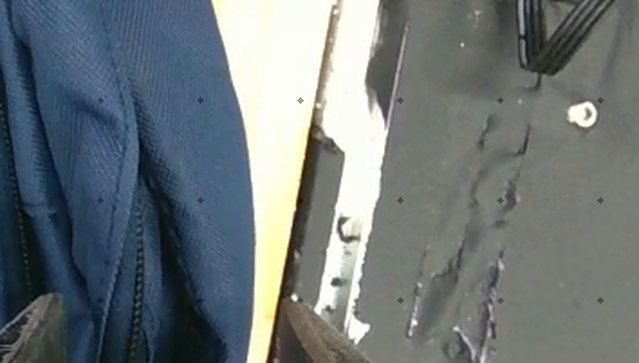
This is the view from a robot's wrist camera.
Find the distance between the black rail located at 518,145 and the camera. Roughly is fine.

246 millimetres.

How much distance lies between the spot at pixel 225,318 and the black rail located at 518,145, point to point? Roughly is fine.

118 millimetres.

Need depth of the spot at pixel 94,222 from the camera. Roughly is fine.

145 millimetres.

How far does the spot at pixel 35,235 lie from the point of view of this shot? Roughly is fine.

148 millimetres.

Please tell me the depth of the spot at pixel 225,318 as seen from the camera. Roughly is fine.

167 millimetres.

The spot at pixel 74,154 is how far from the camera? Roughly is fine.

143 millimetres.

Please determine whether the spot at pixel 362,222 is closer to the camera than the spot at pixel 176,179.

Nope.

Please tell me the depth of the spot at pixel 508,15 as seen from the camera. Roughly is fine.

244 millimetres.

